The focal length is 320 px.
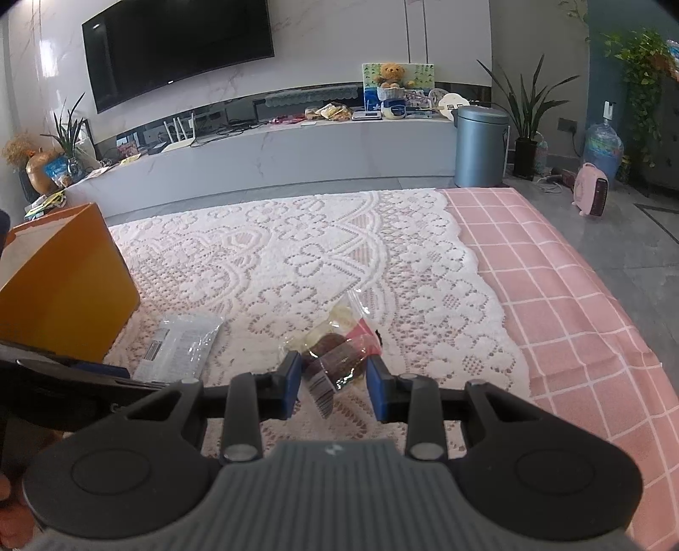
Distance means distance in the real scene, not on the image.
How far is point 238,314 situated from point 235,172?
1495mm

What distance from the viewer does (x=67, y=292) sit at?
0.191 m

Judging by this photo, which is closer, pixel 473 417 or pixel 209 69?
pixel 473 417

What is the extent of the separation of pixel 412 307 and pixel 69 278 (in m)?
0.287

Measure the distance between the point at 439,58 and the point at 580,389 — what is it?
71.09 inches

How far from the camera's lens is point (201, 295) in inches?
11.34

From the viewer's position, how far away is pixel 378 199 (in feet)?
1.353

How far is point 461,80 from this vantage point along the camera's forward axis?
1.410 metres

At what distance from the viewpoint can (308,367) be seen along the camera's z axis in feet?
0.474

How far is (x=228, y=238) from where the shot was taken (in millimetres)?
370

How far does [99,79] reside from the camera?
122.0cm

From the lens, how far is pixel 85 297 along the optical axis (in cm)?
21.2

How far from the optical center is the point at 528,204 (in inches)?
15.58

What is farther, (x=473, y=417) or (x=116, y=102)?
(x=116, y=102)

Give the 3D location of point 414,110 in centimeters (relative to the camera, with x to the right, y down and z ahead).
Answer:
(40.6, -89.9, 142.2)

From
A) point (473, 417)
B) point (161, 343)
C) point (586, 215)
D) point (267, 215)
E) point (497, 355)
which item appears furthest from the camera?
point (586, 215)

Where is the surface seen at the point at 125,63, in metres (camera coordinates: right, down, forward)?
(-1.217, -1.293, 1.197)

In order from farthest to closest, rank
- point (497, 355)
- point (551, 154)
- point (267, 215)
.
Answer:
point (551, 154)
point (267, 215)
point (497, 355)

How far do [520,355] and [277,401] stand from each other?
0.187 metres

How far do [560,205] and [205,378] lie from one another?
165.6 centimetres

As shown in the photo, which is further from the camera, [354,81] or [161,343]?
[354,81]

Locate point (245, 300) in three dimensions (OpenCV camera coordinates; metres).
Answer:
(-0.080, 0.013, 0.277)

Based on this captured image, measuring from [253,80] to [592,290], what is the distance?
5.905ft
